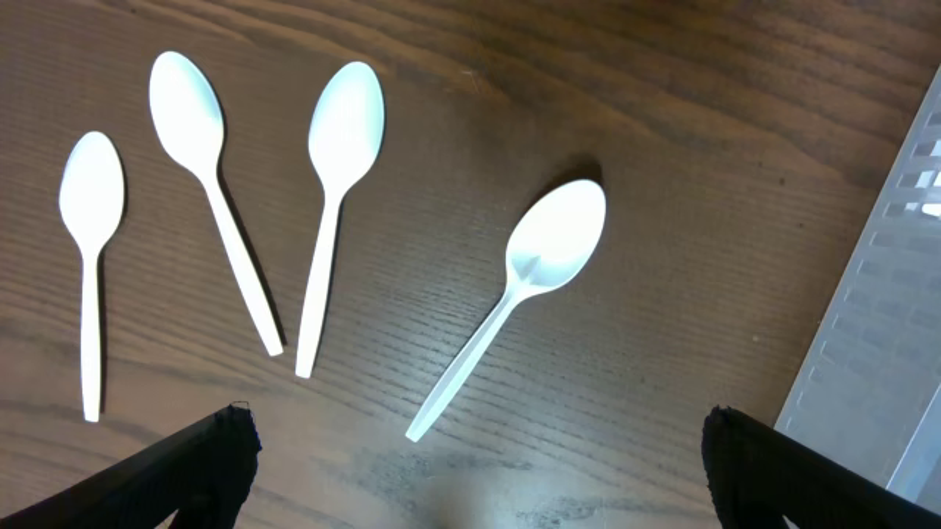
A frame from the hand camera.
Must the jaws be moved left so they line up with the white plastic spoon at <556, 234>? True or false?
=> false
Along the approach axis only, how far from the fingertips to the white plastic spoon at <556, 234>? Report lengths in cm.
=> Estimated 14.1 centimetres.
